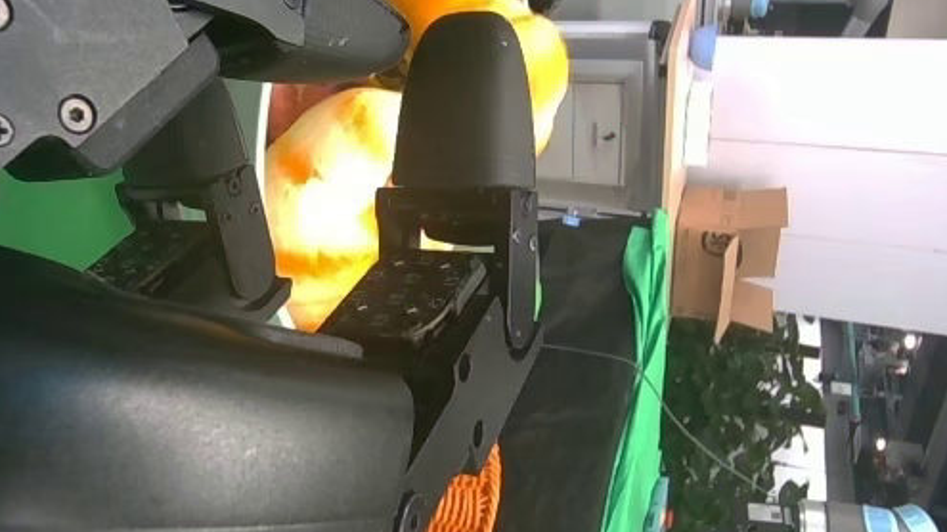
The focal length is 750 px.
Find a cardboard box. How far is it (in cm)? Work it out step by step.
Position in the image: (726, 243)
Edge pixels: (723, 334), (733, 191)
Size in the image = √((733 − 723)² + (334 − 191)²) = 143 px
Real size ≈ 45.9 cm
Depth = focal length × real size ÷ size in the image = 750 × 45.9 ÷ 143 = 240.7 cm
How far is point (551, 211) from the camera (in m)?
1.426
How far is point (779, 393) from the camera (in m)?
4.440
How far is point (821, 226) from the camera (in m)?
2.466
